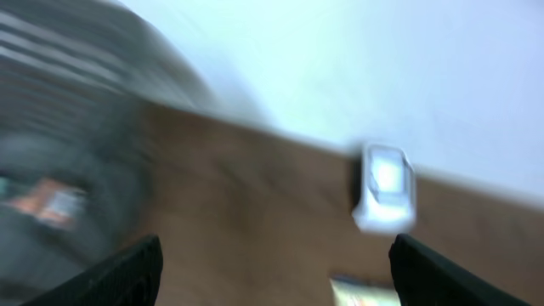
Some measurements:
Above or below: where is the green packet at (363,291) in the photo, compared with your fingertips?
below
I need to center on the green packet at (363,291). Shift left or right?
right
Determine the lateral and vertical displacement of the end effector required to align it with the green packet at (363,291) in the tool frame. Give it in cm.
right 13.9 centimetres / down 30.9 centimetres
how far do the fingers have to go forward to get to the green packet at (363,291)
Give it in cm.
roughly 21.8 centimetres
